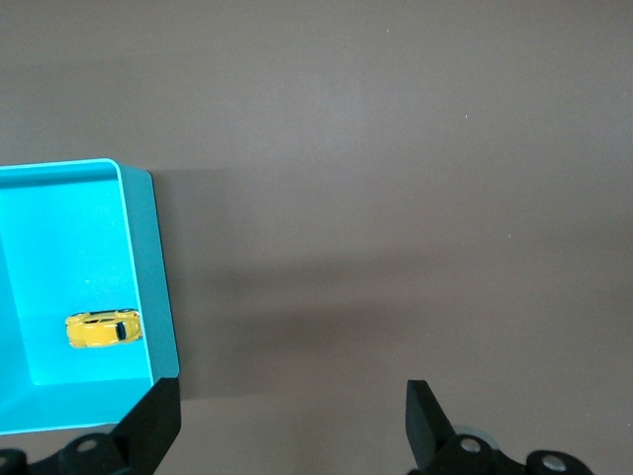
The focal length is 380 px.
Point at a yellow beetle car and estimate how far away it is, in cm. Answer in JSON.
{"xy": [106, 327], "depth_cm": 51.3}
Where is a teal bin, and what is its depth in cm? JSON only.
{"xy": [80, 237], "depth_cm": 53.1}
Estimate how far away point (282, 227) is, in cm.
53.0
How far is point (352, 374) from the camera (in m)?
0.569
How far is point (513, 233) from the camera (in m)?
0.532
